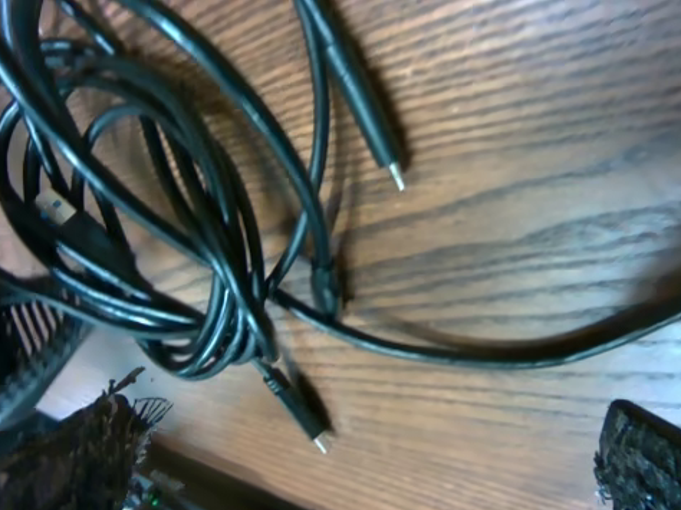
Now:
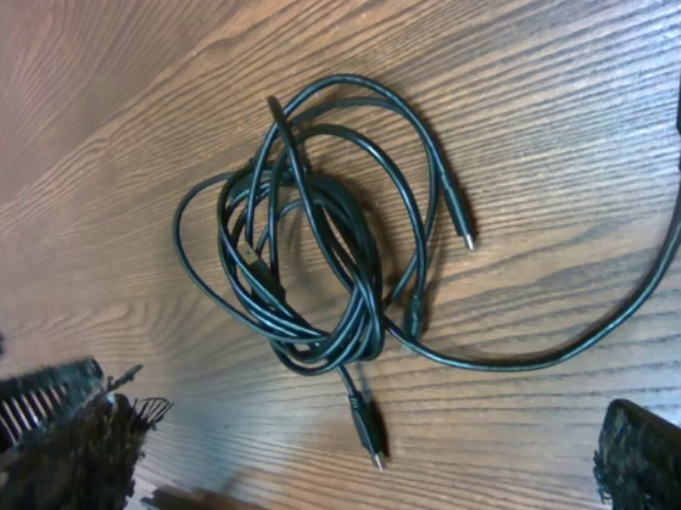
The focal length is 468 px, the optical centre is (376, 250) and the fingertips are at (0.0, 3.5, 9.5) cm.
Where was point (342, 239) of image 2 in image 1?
[181, 179]
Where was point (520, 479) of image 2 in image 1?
[501, 477]
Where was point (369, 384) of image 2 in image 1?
[291, 355]
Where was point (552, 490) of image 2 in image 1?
[543, 493]
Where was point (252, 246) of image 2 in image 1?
[63, 190]
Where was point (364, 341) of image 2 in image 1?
[250, 339]
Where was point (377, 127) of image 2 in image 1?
out of view
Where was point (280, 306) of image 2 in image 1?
[128, 288]
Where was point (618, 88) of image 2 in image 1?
out of view
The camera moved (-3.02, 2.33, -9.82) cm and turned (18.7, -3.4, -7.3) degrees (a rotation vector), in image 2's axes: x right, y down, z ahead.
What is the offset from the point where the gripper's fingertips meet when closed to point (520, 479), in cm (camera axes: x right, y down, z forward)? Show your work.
Match in image 1: (501, 477)
Lens distortion: small
Without the rotation = (501, 477) rotated by (-18.7, 3.4, 7.3) degrees = (520, 741)
Parallax in y = 741 - 479 = 262 px
Pixels from centre = 741 - 250 = 491 px
Depth = (focal length * move down - pixels from centre * move ahead) / parallax = (468 * 2.33 - 491 * (-9.82)) / 262 = (1090.44 - (-4821.62)) / 262 = 5912.06 / 262 = 22.6 cm
Right of the camera = (x - centre x) * depth / focal length = (520 - 376) * 22.6 / 468 = 7.0 cm
Down from the camera = (y - centre y) * depth / focal length = (479 - 250) * 22.6 / 468 = 11.1 cm
Offset = (right, down, depth) - fingertips = (7.0, 11.1, 22.6) - (0.0, 3.5, 9.5) = (7.0, 7.6, 13.1) cm
Between the fingers? no
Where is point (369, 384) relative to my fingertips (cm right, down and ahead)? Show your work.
Match in image 1: (291, 355)
Lens distortion: small
Without the rotation = (291, 355) rotated by (-18.7, 3.4, 7.3) degrees = (285, 520)
Parallax in y = 520 - 384 = 136 px
Pixels from centre = 520 - 250 = 270 px
Depth = (focal length * move down - pixels from centre * move ahead) / parallax = (468 * 2.33 - 270 * (-9.82)) / 136 = (1090.44 - (-2651.4)) / 136 = 3741.84 / 136 = 27.5 cm
Right of the camera = (x - centre x) * depth / focal length = (369 - 376) * 27.5 / 468 = -0.4 cm
Down from the camera = (y - centre y) * depth / focal length = (384 - 250) * 27.5 / 468 = 7.9 cm
Offset = (right, down, depth) - fingertips = (-0.4, 7.9, 27.5) - (0.0, 3.5, 9.5) = (-0.4, 4.4, 18.0) cm
Between the fingers? no
